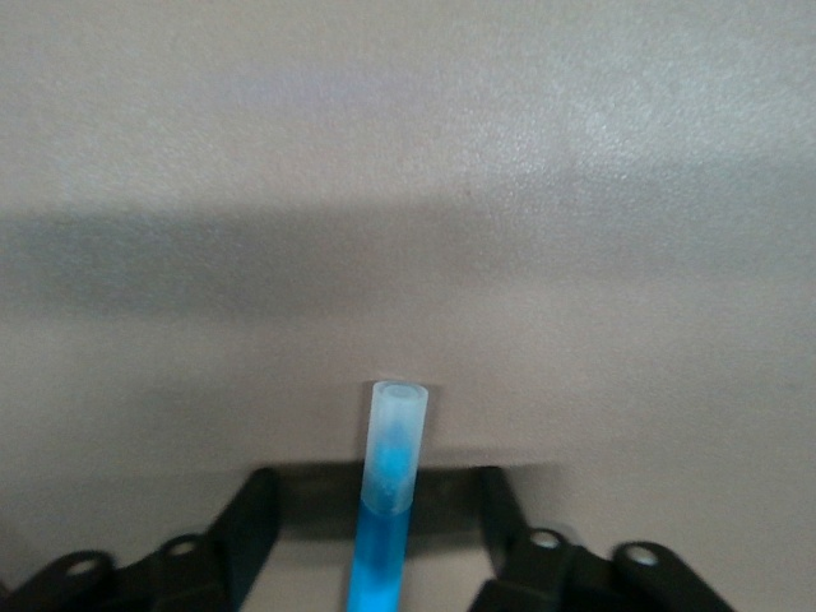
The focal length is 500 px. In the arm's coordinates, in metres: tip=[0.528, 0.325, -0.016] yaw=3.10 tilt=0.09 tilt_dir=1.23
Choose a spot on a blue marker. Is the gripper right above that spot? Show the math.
Blue marker: pixel (389, 511)
Spot straight below the gripper: (378, 487)
Offset right in the image ~ 0.005 m
Offset up in the image ~ 0.009 m (measured in the arm's xy plane; from this camera angle, the point appears below the landing spot)
Image right, in the arm's axes = (cos(yaw), sin(yaw)) = (cos(3.10), sin(3.10)) = (-0.999, 0.042)
Image up, in the arm's axes = (-sin(yaw), cos(yaw)) = (-0.042, -0.999)
Move = offset right * image right + offset up * image up = 0.005 * (-0.999, 0.042) + 0.009 * (-0.042, -0.999) = (-0.005, -0.009) m
Goal = tip + move = (0.528, 0.325) + (-0.005, -0.009) = (0.523, 0.316) m
Length of the move = sqrt((-0.005)**2 + (-0.009)**2) = 0.010 m
Lined up (within 0.02 m)? 0.010 < 0.02, so yes
